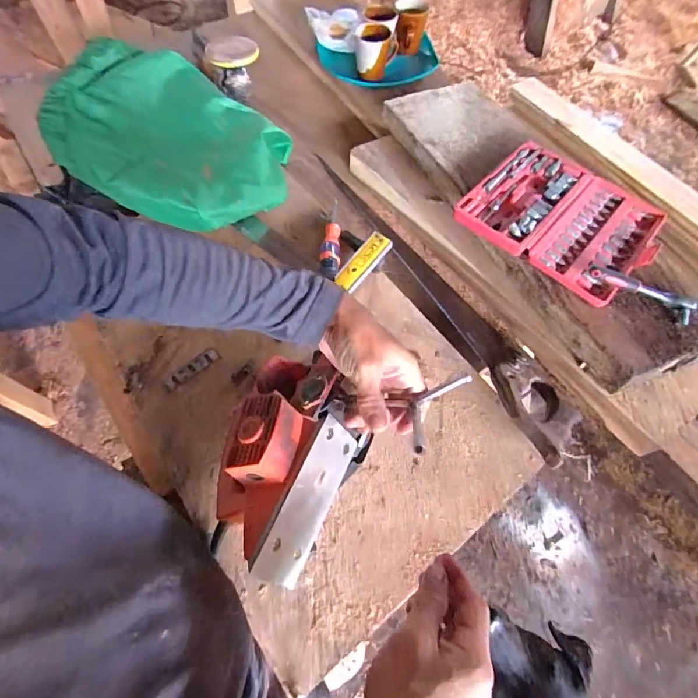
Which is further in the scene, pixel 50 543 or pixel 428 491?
pixel 428 491

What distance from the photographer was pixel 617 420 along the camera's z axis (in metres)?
0.589

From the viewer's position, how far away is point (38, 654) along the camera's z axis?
0.731ft

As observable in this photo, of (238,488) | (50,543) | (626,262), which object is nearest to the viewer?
(50,543)

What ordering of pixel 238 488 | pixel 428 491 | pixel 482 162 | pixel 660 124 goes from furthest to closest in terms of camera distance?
pixel 660 124
pixel 482 162
pixel 428 491
pixel 238 488

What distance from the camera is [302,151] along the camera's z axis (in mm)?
890

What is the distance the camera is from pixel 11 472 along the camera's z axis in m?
0.246

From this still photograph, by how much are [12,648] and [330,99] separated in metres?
1.084

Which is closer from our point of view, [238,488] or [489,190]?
[238,488]

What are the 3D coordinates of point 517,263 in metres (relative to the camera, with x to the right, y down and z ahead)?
(0.263, -0.133, 0.642)

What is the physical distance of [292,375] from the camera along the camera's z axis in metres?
0.472

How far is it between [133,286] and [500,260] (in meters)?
0.543

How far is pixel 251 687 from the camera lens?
15.00 inches

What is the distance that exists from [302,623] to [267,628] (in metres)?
0.038

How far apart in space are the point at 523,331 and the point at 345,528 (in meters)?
0.415

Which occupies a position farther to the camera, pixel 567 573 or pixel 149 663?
pixel 567 573

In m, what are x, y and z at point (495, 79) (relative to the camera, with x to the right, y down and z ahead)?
(0.811, -1.492, 2.272)

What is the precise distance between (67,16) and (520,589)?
8.345 feet

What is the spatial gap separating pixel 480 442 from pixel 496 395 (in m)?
0.071

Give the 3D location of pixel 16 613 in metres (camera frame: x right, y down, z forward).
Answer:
(-0.182, 0.144, 0.224)

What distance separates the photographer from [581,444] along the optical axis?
143.5 cm

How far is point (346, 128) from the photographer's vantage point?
94.7 centimetres

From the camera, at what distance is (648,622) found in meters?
1.280
